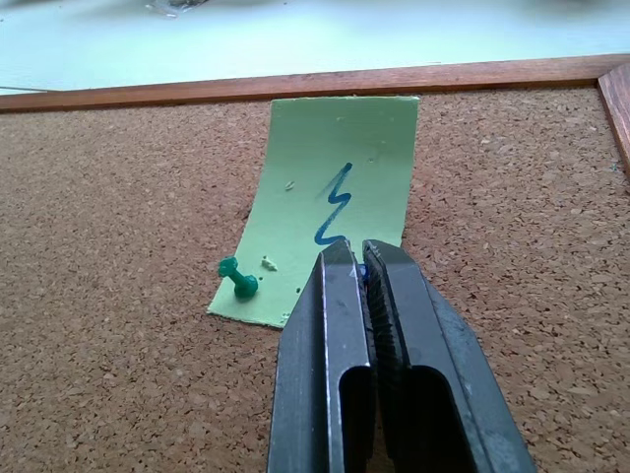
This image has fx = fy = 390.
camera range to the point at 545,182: 4.7in
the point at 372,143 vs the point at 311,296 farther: The point at 372,143
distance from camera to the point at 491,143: 5.3in
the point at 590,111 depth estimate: 5.3in
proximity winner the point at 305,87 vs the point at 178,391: The point at 178,391
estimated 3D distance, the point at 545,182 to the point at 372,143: 2.2in
